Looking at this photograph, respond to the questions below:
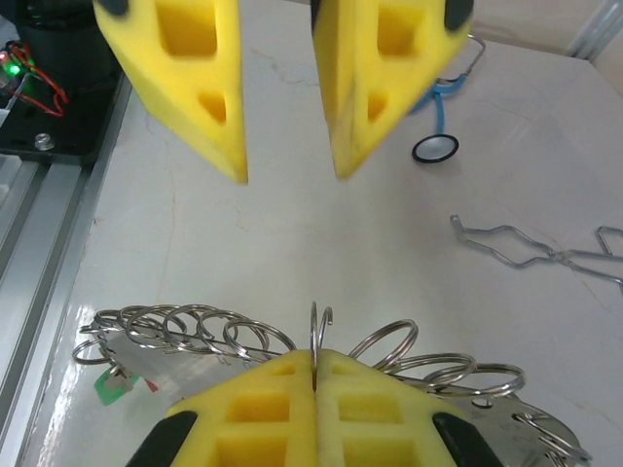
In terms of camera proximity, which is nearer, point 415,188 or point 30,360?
point 30,360

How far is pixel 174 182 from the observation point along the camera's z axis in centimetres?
31.0

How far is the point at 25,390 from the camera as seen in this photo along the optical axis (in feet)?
0.675

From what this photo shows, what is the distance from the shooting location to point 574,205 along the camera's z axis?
0.408m

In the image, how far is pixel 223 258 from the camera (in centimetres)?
27.9

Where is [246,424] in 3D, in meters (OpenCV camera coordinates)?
(-0.010, 0.030, 0.060)

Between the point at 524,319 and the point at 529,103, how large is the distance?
1.165 feet

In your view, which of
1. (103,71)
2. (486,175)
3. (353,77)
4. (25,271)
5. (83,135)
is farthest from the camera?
(486,175)

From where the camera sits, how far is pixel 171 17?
0.235 feet

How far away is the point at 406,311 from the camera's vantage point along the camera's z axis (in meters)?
0.286

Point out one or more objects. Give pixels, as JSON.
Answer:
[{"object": "keyring", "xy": [320, 326]}]

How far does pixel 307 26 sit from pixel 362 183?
0.934 feet

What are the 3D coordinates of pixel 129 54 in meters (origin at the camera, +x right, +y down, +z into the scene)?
(-0.033, -0.033, 0.070)

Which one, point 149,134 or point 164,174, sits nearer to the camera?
point 164,174

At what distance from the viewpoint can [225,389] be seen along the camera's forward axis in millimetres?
71

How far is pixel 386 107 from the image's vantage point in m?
0.080

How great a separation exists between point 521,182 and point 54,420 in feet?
1.471

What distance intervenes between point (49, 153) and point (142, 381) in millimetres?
192
